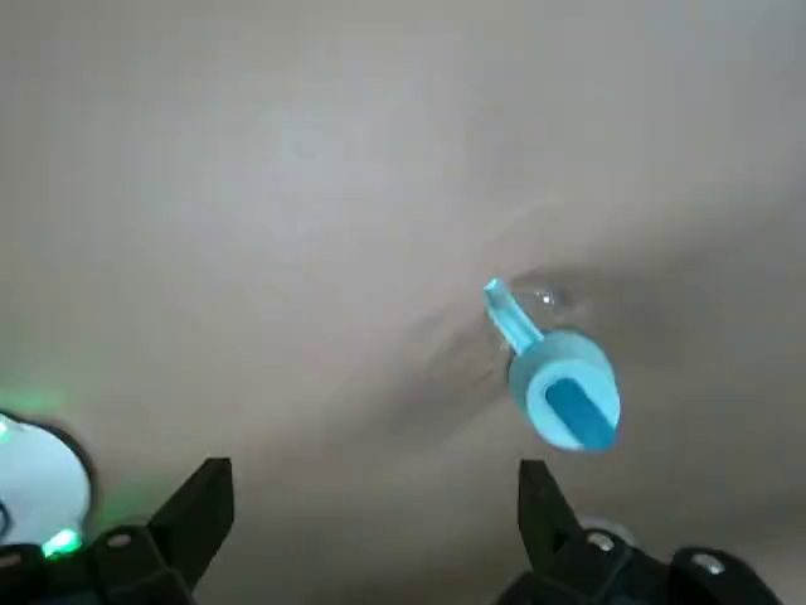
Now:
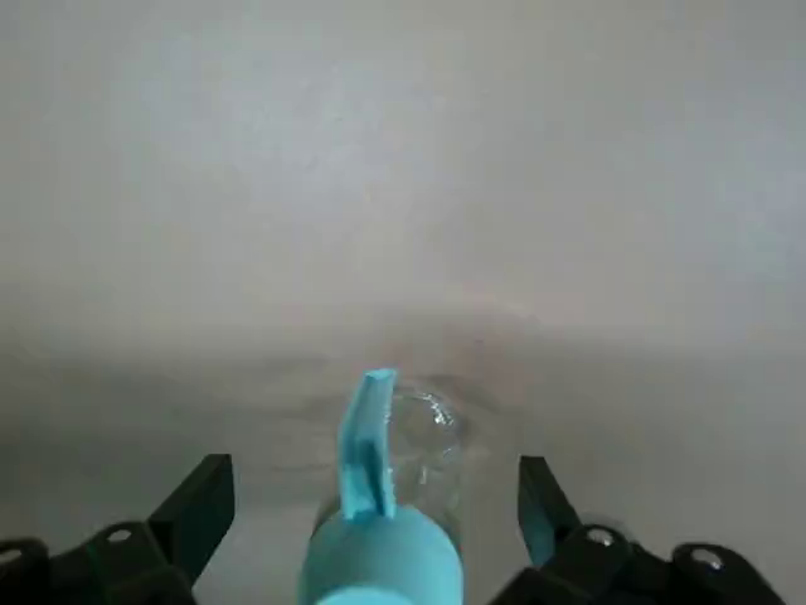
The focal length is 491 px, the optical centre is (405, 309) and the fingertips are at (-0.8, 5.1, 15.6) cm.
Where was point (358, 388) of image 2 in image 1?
[484, 297]
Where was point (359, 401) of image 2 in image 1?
[491, 301]
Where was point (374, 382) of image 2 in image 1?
[490, 291]
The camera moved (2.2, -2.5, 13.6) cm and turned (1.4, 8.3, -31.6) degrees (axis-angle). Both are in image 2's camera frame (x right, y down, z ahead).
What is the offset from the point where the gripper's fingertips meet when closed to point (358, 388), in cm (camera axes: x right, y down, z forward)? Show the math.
In image 1: (484, 297)
Lens distortion: small
Corrected for the turn = (484, 297) rotated by (-1.4, -8.3, 31.6) degrees = (407, 332)
Disparity in y = 332 - 388 = -56 px
Pixels from centre = 332 - 309 = 23 px
Depth = (focal length · move down - pixels from centre · move ahead) / disparity = (491 · (-2.5) - 23 · 13.6) / (-56) = (-1227.5 - 312.8) / (-56) = -1540.3 / (-56) = 27.5 cm
Right of the camera = (x - centre x) · depth / focal length = (358 - 405) · 27.5 / 491 = -2.6 cm
Down from the camera = (y - centre y) · depth / focal length = (388 - 309) · 27.5 / 491 = 4.4 cm
From the fingertips = (right, down, depth) - fingertips = (-2.6, 4.4, 27.5) - (-0.8, 5.1, 15.6) = (-1.8, -0.7, 11.9) cm
Is that point where the fingertips would close? no
